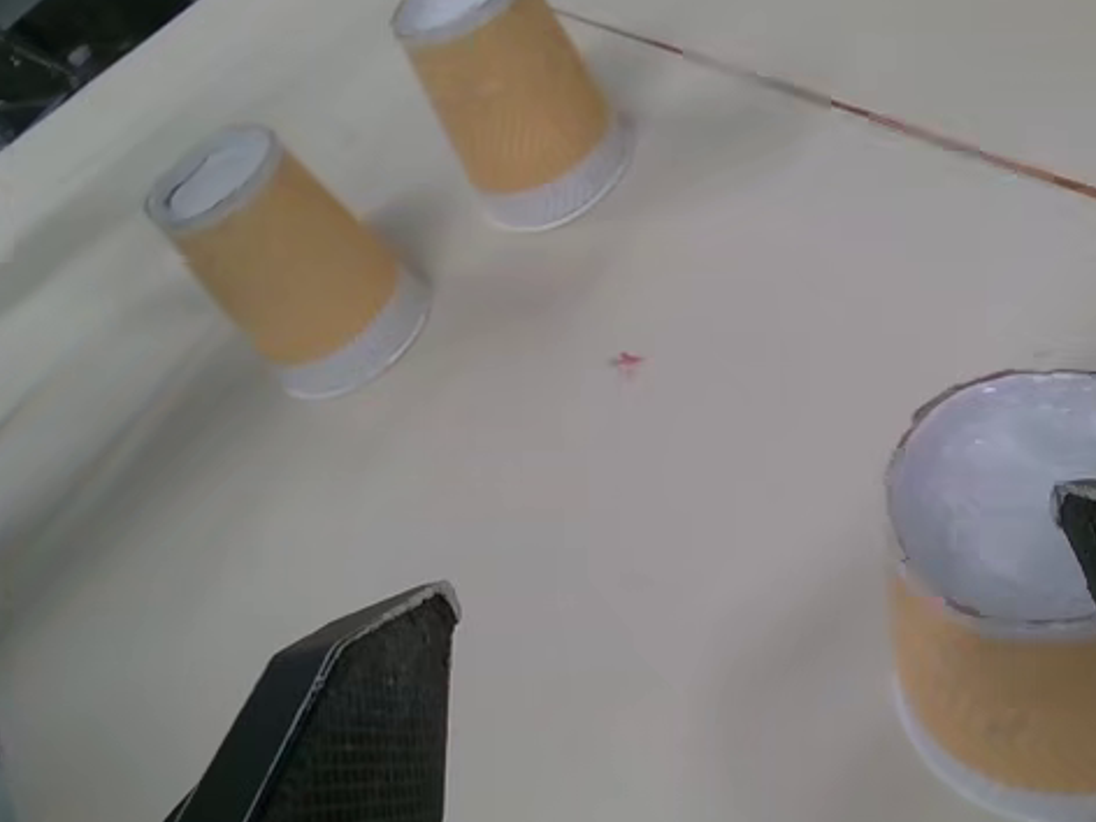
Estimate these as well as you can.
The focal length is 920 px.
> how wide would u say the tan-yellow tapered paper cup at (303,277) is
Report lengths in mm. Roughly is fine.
58
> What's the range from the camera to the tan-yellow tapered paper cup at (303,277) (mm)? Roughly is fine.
325
